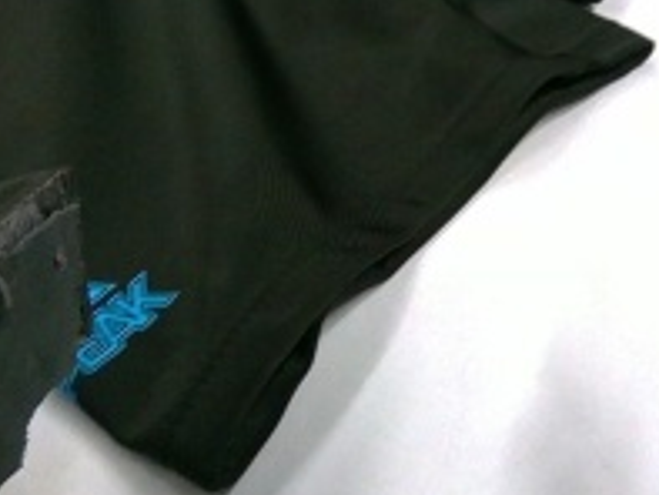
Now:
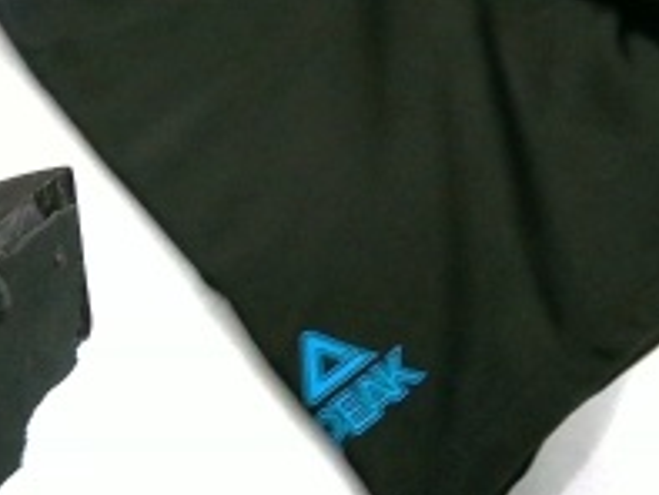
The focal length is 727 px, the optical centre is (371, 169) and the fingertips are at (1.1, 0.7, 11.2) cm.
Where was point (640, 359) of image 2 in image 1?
[430, 240]
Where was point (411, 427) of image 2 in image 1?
[162, 350]
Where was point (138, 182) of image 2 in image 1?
out of view
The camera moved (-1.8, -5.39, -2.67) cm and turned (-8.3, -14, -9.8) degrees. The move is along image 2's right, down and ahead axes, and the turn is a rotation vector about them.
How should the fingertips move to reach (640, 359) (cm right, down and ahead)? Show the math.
In image 1: (430, 240)
Lens distortion: small
Corrected for the turn = (430, 240) rotated by (8.3, 14, 9.8) degrees = (610, 160)
Parallax in y = 160 - 359 = -199 px
Pixels from centre = 160 - 169 = -9 px
Depth = (focal length * move down - pixels from centre * move ahead) / parallax = (727 * (-5.39) - (-9) * (-2.67)) / (-199) = (-3918.53 - 24.03) / (-199) = -3942.56 / (-199) = 19.8 cm
Right of the camera = (x - centre x) * depth / focal length = (640 - 371) * 19.8 / 727 = 7.3 cm
Down from the camera = (y - centre y) * depth / focal length = (359 - 169) * 19.8 / 727 = 5.2 cm
Offset = (right, down, depth) - fingertips = (7.3, 5.2, 19.8) - (1.1, 0.7, 11.2) = (6.2, 4.5, 8.6) cm
If I closed now, would that point be between the fingertips? no
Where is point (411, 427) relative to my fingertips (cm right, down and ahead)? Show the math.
In image 1: (162, 350)
Lens distortion: small
Corrected for the turn = (162, 350) rotated by (8.3, 14, 9.8) degrees = (330, 215)
Parallax in y = 215 - 427 = -212 px
Pixels from centre = 215 - 169 = 46 px
Depth = (focal length * move down - pixels from centre * move ahead) / parallax = (727 * (-5.39) - 46 * (-2.67)) / (-212) = (-3918.53 - (-122.82)) / (-212) = -3795.71 / (-212) = 17.9 cm
Right of the camera = (x - centre x) * depth / focal length = (411 - 371) * 17.9 / 727 = 1.0 cm
Down from the camera = (y - centre y) * depth / focal length = (427 - 169) * 17.9 / 727 = 6.4 cm
Offset = (right, down, depth) - fingertips = (1.0, 6.4, 17.9) - (1.1, 0.7, 11.2) = (-0.1, 5.7, 6.7) cm
If I closed now, would that point be between the fingertips? no
